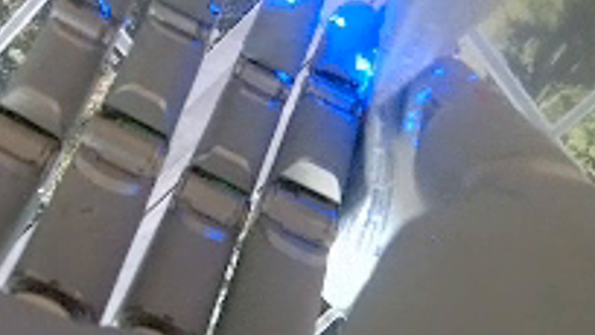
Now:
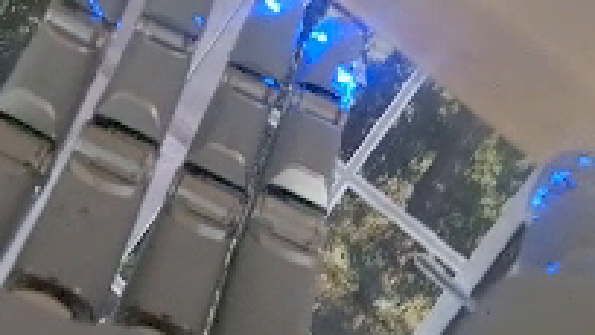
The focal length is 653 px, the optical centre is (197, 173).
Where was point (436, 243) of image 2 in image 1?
out of view
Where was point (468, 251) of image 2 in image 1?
out of view
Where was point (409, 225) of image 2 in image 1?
out of view
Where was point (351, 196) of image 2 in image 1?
out of view
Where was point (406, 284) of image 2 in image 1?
out of view
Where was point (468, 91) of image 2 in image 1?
out of view
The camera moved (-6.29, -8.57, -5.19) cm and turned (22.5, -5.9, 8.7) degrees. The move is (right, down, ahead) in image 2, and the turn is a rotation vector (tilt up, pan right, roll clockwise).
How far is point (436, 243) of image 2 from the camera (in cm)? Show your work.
In image 1: out of view, so can't triangulate
Depth: about 54.6 cm
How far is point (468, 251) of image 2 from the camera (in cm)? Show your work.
In image 1: out of view, so can't triangulate
Depth: about 54.0 cm
